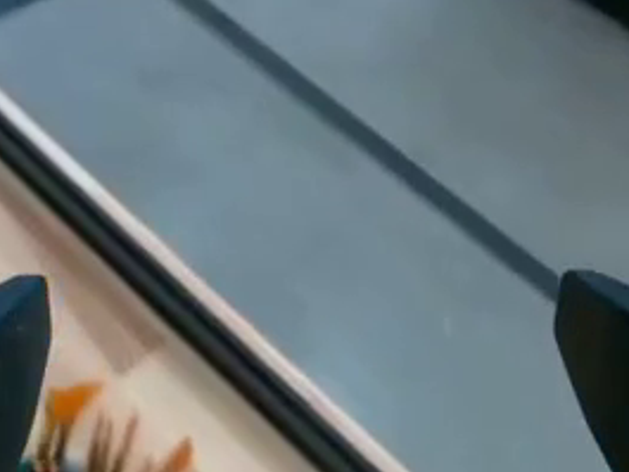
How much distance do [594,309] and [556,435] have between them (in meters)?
1.62

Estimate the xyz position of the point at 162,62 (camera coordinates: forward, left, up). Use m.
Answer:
(1.865, 0.376, 0.428)

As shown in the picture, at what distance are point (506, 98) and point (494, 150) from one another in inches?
8.90

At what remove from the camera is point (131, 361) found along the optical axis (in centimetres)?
48.9

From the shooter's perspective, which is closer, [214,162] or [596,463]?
[596,463]

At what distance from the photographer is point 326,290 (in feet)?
5.35

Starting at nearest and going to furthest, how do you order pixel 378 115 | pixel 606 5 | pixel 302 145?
pixel 302 145 < pixel 378 115 < pixel 606 5

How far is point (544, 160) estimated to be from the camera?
2087 mm

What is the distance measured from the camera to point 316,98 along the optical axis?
6.448 ft

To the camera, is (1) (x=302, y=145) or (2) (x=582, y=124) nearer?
(1) (x=302, y=145)

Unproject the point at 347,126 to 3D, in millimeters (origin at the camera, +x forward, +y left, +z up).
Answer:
(1934, -80, 274)

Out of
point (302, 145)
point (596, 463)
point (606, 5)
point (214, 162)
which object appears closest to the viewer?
point (596, 463)

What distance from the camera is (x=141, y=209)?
1596 mm

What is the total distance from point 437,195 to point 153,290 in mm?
1444

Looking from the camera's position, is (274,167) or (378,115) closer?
(274,167)

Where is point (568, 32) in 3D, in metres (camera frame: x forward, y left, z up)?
(2.482, -0.801, 0.650)

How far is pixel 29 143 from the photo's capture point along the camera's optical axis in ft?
1.77

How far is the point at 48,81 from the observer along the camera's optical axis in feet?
5.65

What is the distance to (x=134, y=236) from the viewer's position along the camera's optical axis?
1.720ft

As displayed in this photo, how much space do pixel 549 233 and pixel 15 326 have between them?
76.21 inches

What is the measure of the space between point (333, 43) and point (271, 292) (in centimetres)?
83.8

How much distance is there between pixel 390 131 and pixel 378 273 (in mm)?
446

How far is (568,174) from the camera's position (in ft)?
6.84
